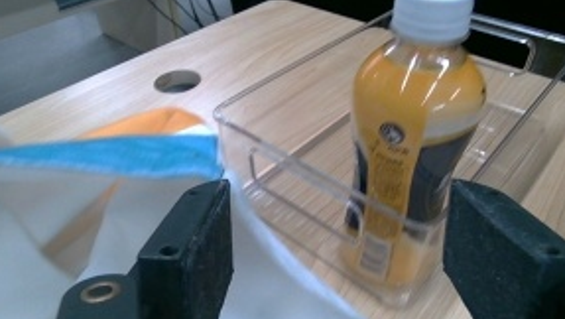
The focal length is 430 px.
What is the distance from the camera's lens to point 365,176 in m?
0.215

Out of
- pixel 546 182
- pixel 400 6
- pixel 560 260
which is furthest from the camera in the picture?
pixel 546 182

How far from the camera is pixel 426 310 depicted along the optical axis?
246 mm

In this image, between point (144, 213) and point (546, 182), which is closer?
point (144, 213)

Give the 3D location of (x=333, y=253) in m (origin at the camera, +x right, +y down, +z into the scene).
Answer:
(0.034, 0.063, 0.282)

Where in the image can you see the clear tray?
(558, 48)

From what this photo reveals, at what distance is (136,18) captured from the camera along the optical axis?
1.792m

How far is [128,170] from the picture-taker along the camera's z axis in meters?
0.147

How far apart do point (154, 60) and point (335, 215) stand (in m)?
0.316

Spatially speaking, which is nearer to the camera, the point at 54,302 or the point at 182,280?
the point at 182,280

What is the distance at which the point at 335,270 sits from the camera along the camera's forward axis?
27.1 cm

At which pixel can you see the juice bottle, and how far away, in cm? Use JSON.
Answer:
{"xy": [406, 136], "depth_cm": 18.4}

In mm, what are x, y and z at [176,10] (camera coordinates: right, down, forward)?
(-402, -562, 1673)

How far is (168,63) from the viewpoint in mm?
500

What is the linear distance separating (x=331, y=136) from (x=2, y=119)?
0.318 meters

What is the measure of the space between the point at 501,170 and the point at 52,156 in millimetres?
317

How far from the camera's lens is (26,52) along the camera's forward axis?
1924mm

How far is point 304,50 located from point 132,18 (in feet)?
4.979

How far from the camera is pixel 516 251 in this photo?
71mm
